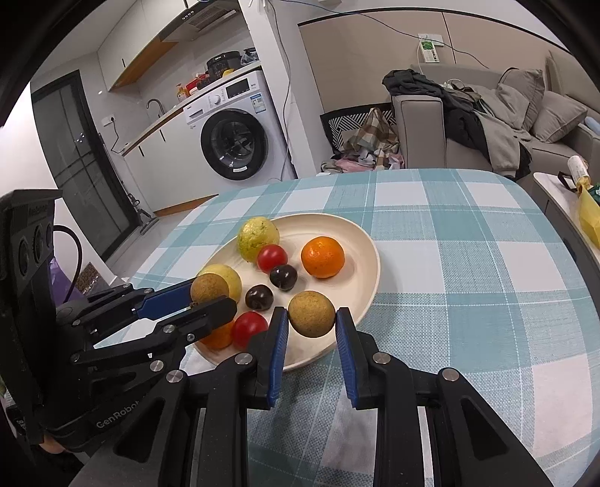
Is it the washing machine at pixel (236,138) or the cream plate at pixel (337,228) that's closer to the camera? Answer: the cream plate
Kindly provide the distance between the washing machine at pixel (236,138) and the cream plate at pixel (337,228). Answer: approx. 142.9 cm
quick check: pixel (288,70) or pixel (138,119) closer to cam? Answer: pixel (288,70)
What is the Euclidean distance between pixel (467,230) and pixel (505,230)? Answer: approx. 5.7 cm
